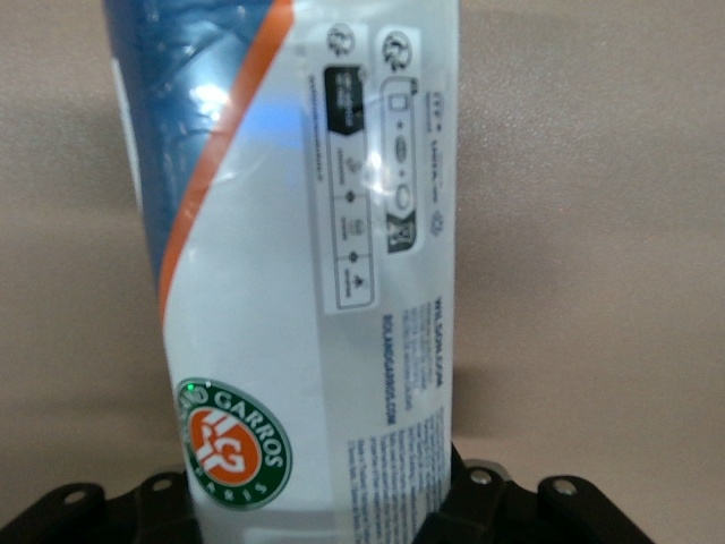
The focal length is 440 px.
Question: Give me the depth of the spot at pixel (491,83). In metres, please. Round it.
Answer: The spot at pixel (491,83) sits about 0.13 metres away.

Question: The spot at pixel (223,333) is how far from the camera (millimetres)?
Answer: I'd say 82 millimetres.

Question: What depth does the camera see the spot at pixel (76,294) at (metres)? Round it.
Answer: Around 0.15 metres.

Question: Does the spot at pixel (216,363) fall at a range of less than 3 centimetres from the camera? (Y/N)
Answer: N.

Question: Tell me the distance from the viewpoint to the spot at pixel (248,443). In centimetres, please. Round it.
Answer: About 9 centimetres from the camera.

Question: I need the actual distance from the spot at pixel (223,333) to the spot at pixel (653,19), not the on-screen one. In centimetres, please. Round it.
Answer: The distance is about 14 centimetres.

